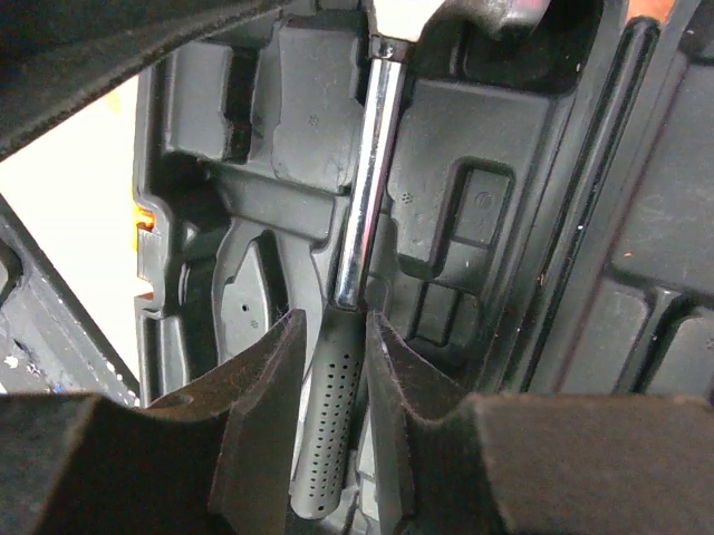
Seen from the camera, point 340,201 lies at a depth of 6.0 inches.
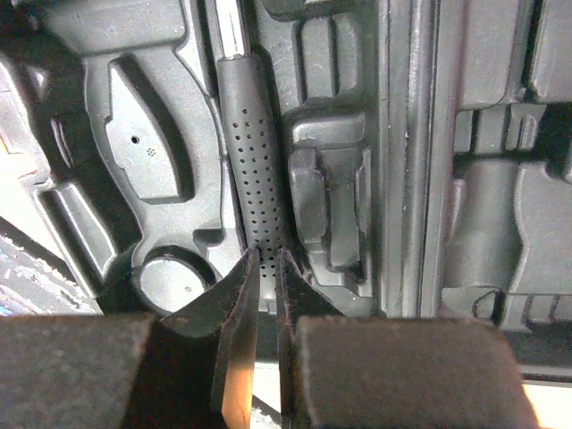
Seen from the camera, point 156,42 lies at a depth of 5.0 inches.
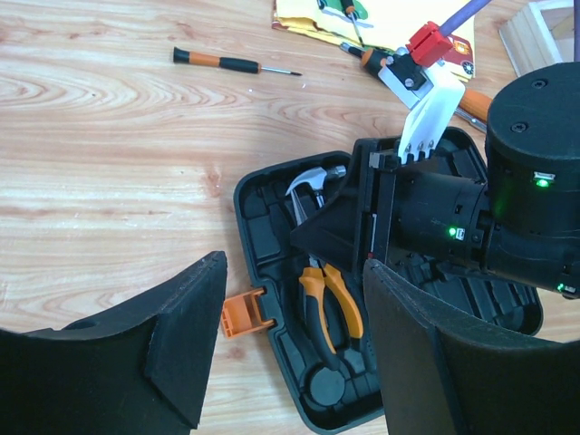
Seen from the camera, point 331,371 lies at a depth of 13.1 inches.
